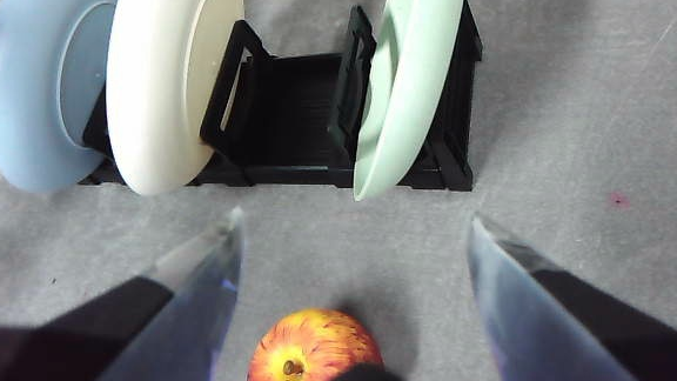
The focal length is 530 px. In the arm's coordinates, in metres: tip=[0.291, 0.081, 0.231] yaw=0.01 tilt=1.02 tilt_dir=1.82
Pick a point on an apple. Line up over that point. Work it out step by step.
Apple: at (313, 360)
Spot straight below the gripper: (486, 377)
Error right in the picture ≈ -0.080 m
Error up in the picture ≈ 0.002 m
Picture right, in the arm's axes = (cos(yaw), sin(yaw)) = (cos(0.01), sin(0.01)) = (1.000, 0.010)
Picture up, in the arm's axes = (-sin(yaw), cos(yaw)) = (-0.010, 1.000)
Move = error right * picture right + error up * picture up = -0.080 * (1.000, 0.010) + 0.002 * (-0.010, 1.000) = (-0.080, 0.001) m
New position = tip + move = (0.291, 0.081) + (-0.080, 0.001) = (0.211, 0.082) m
Length of the move = sqrt((-0.080)^2 + 0.001^2) = 0.080 m
Lined up already (within 0.02 m)? 0.080 >= 0.02, so no
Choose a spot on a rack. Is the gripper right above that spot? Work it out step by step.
Rack: at (288, 115)
Spot straight below the gripper: (486, 377)
Error right in the picture ≈ -0.137 m
Error up in the picture ≈ 0.205 m
Picture right, in the arm's axes = (cos(yaw), sin(yaw)) = (cos(0.01), sin(0.01)) = (1.000, 0.010)
Picture up, in the arm's axes = (-sin(yaw), cos(yaw)) = (-0.010, 1.000)
Move = error right * picture right + error up * picture up = -0.137 * (1.000, 0.010) + 0.205 * (-0.010, 1.000) = (-0.139, 0.204) m
New position = tip + move = (0.291, 0.081) + (-0.139, 0.204) = (0.152, 0.285) m
Length of the move = sqrt((-0.139)^2 + 0.204^2) = 0.247 m
Lined up (within 0.02 m)? 0.247 >= 0.02, so no
